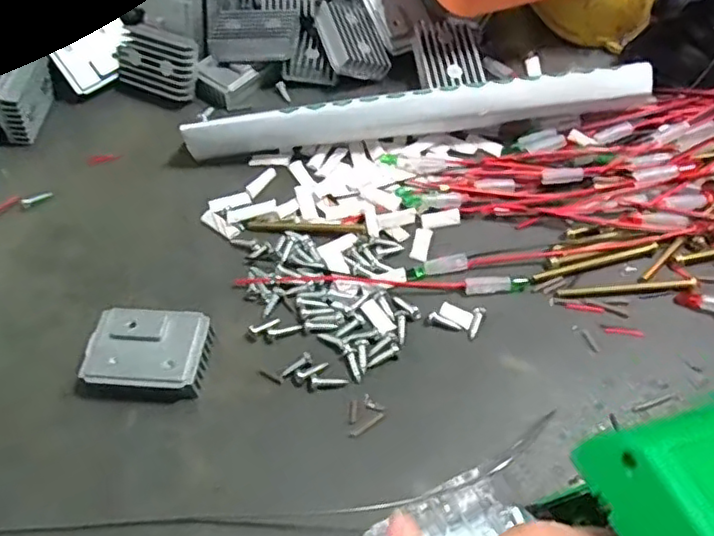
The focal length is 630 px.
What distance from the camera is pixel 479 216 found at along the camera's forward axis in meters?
0.29

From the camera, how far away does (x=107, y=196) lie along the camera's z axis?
0.32 metres

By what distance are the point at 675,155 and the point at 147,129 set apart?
0.888ft

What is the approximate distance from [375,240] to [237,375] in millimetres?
84

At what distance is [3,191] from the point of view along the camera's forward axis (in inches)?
12.63

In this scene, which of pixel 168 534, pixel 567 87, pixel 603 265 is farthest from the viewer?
pixel 567 87

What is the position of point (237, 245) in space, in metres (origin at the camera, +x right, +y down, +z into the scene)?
(-0.055, -0.010, 0.289)

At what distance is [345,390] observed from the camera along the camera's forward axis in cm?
24.4

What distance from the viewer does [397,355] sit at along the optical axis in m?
0.25

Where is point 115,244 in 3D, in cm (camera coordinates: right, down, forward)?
(-11.4, -1.1, 29.8)

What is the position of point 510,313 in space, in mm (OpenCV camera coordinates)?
(63, 19, 261)

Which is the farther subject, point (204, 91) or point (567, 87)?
point (204, 91)

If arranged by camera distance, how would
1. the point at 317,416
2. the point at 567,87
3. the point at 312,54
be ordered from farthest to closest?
the point at 312,54
the point at 567,87
the point at 317,416

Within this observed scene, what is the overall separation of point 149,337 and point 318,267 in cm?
7.6

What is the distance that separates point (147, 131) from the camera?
34.4 centimetres

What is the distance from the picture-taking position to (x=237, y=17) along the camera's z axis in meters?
0.35

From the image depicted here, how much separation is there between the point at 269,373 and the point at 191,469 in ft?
0.15

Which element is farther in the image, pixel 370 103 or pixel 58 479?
pixel 370 103

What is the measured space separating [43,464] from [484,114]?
0.794ft

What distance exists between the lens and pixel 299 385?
247 millimetres

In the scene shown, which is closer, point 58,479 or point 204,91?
point 58,479

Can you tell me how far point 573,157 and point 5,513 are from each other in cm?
28.0

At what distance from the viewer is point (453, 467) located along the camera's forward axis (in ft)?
0.73
